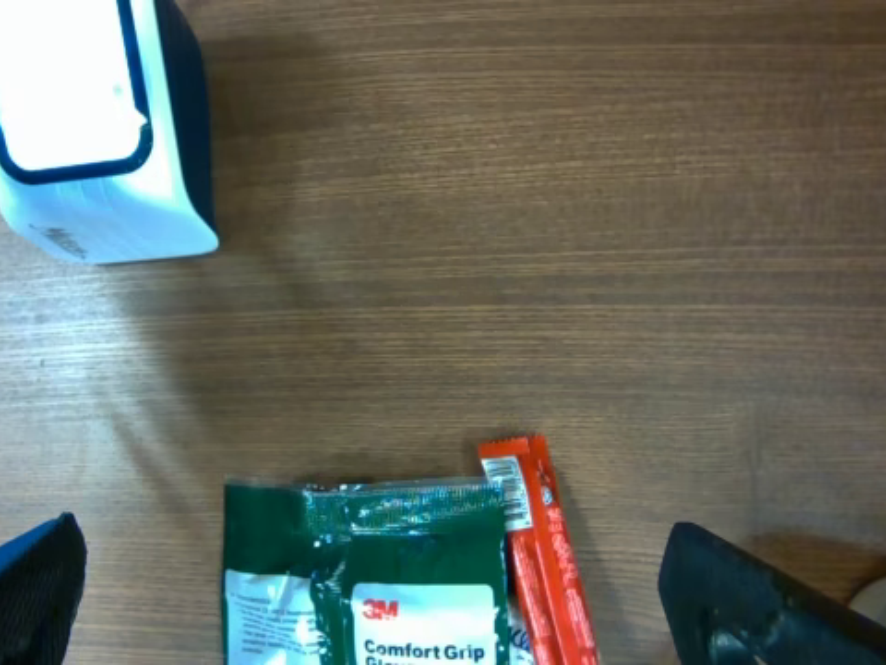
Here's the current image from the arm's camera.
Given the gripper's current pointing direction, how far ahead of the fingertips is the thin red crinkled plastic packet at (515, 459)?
15.0 centimeters

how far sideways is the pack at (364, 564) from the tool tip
left by 0.4 centimeters

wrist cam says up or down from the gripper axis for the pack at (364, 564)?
down

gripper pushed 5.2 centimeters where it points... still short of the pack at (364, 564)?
yes

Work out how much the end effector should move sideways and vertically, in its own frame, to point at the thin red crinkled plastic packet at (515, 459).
right by 6.4 centimeters / down by 9.4 centimeters

